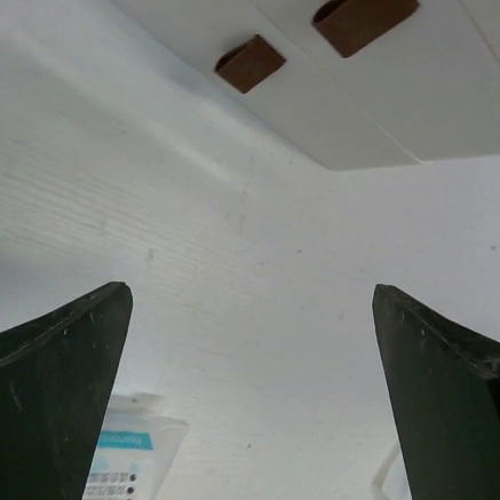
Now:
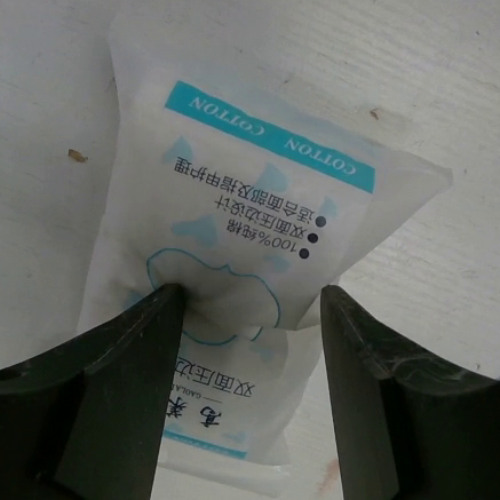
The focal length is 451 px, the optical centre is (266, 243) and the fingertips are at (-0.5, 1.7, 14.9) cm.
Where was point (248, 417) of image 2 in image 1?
out of view
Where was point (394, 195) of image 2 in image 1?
[164, 445]
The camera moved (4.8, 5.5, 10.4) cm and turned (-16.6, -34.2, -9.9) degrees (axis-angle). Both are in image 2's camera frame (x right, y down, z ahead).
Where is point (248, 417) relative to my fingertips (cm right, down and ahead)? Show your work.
Same point in image 1: out of view, so can't triangulate
Depth ≈ 15.6 cm
Right of the camera = (x - centre x) * depth / focal length = (248 - 266) * 15.6 / 451 = -0.6 cm
Down from the camera = (y - centre y) * depth / focal length = (417 - 243) * 15.6 / 451 = 6.0 cm
From the fingertips = (right, down, depth) - fingertips = (-0.6, 6.0, 15.6) - (-0.5, 1.7, 14.9) = (-0.1, 4.3, 0.7) cm
Would the fingertips close on that exact spot? no
